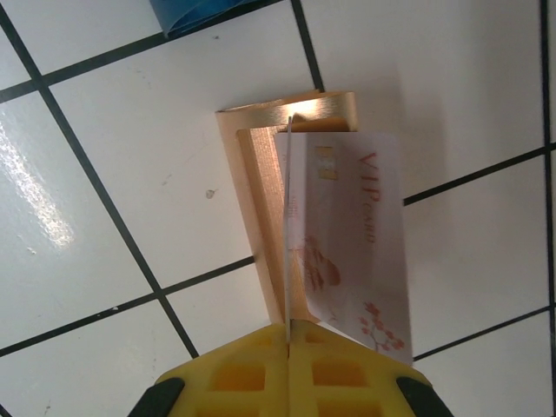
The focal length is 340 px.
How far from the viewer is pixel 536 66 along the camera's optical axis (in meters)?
0.151

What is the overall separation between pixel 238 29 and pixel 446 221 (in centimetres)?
13.2

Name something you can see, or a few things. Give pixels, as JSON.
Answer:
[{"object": "white credit card", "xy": [352, 244]}]

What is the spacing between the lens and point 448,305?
7.54 inches

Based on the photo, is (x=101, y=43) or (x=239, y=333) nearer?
(x=101, y=43)

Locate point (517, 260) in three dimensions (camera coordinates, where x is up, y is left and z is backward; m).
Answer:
(-0.026, -0.132, -0.187)

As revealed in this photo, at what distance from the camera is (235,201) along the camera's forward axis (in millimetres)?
153

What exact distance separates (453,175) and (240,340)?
0.135 m

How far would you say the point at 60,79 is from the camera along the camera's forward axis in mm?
127

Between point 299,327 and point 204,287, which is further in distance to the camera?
point 204,287

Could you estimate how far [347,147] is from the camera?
0.104 meters

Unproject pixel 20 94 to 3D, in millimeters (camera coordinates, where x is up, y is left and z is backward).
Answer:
(44, 96, -126)

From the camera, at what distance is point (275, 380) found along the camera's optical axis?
2.40 inches

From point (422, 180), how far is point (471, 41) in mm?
61

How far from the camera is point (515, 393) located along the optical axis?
22.6 cm

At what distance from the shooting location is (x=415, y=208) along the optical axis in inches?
6.56

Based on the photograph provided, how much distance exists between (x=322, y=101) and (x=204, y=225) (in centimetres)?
8.0

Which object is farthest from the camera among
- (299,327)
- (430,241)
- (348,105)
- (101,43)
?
(430,241)
